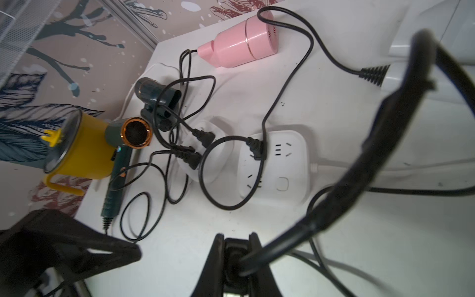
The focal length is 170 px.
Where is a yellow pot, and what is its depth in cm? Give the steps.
Location: (80, 156)
Endpoints: (76, 110), (82, 195)
Apparent span = sqrt((82 - 76)**2 + (195 - 110)**2) = 85 px
True span ~ 22.3 cm
Distance from the camera = focal length * true span / apparent span = 170 * 22.3 / 85 = 44.6 cm
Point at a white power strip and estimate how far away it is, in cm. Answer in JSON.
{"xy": [284, 185], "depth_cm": 21.0}
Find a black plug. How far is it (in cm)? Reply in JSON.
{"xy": [254, 143], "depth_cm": 21.6}
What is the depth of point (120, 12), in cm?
58.4
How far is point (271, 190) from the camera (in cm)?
21.6
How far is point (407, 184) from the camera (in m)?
0.18
